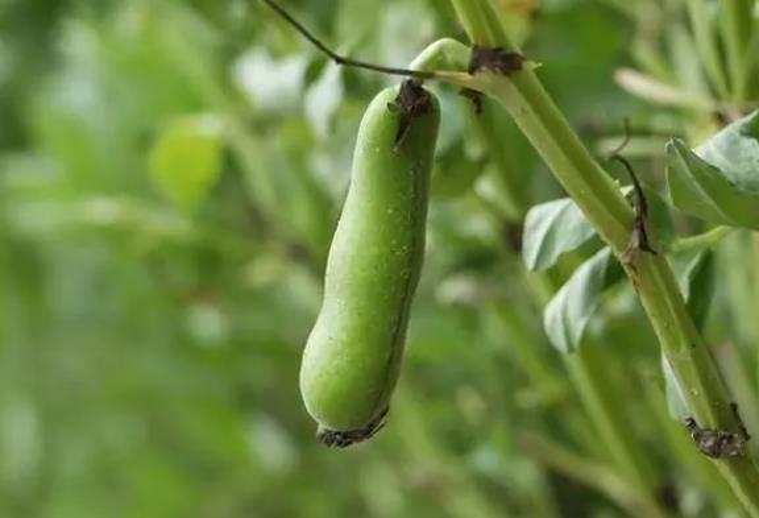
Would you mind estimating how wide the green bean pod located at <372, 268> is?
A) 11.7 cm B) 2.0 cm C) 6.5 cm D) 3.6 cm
B
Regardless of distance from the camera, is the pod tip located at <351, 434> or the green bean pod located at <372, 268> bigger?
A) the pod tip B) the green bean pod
B
